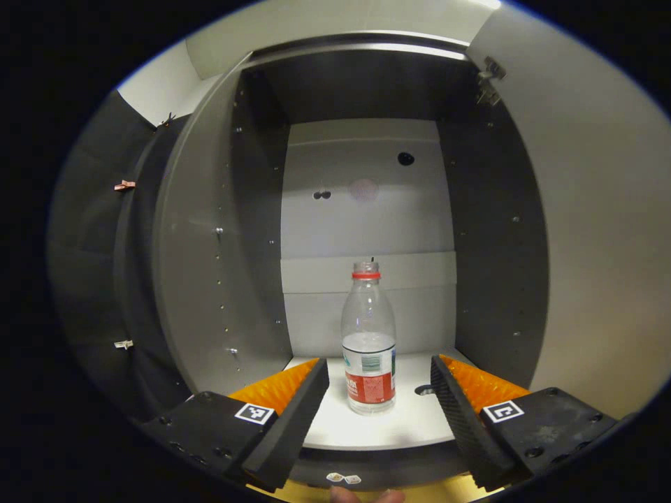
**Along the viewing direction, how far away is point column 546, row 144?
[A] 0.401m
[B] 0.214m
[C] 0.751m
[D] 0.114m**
[D]

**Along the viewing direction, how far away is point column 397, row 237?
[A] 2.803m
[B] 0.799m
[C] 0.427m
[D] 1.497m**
[C]

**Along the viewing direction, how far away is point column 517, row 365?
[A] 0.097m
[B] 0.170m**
[B]

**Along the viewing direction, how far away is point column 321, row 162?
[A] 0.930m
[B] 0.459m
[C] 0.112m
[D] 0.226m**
[B]

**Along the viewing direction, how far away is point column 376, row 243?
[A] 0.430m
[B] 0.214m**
[A]

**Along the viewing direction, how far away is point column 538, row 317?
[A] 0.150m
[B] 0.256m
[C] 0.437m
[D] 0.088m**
[A]

